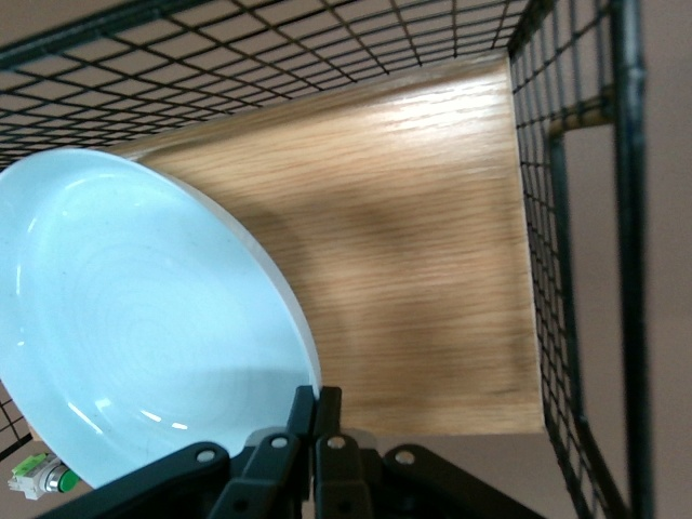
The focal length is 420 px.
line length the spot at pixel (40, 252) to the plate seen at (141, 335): 59 mm
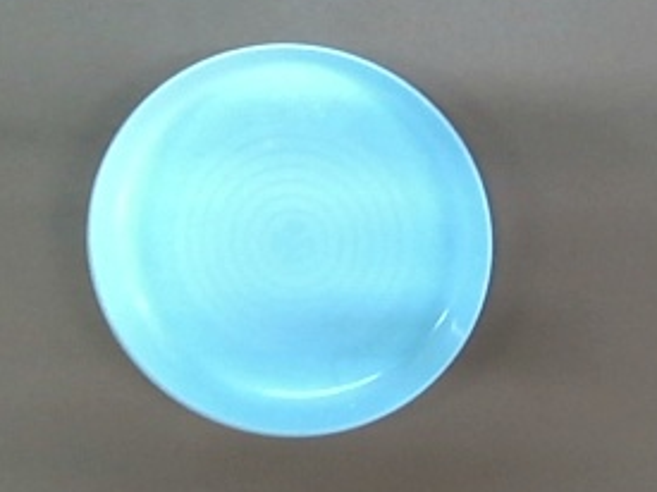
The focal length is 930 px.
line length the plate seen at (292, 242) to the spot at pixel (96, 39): 126 mm
